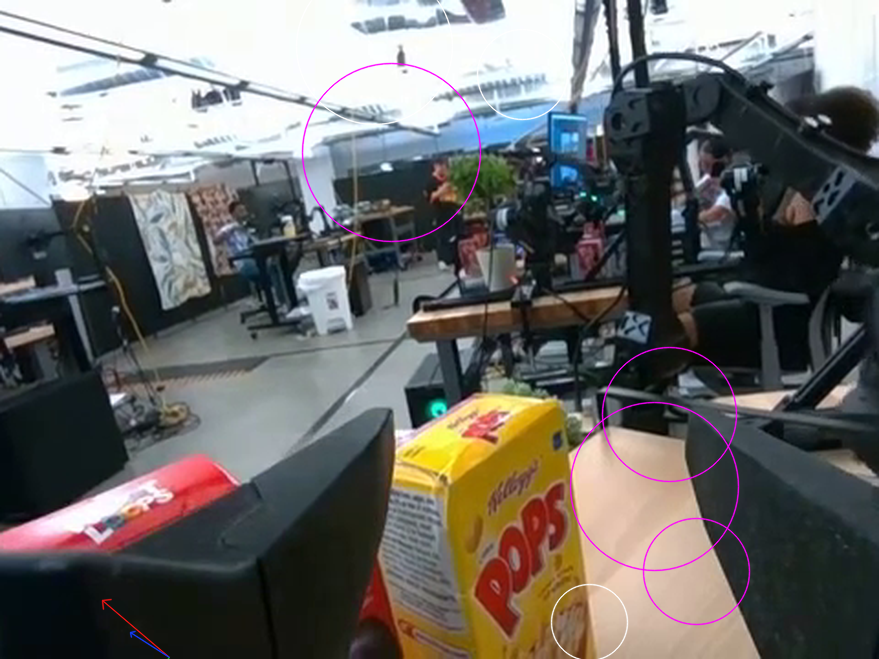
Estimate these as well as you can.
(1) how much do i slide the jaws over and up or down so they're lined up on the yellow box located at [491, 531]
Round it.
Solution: 1 cm left and 8 cm down.
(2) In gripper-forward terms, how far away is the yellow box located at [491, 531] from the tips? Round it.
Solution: I'd say 7 cm.
